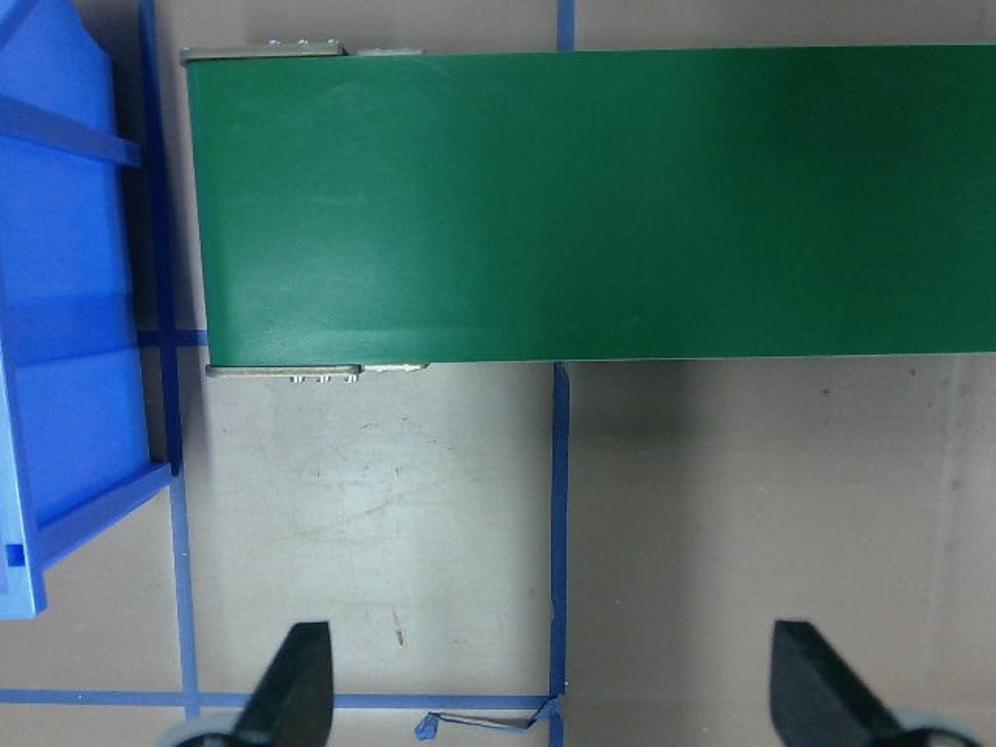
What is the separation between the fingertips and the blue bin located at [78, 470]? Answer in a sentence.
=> Right now, the blue bin is 30.8 centimeters from the gripper tips.
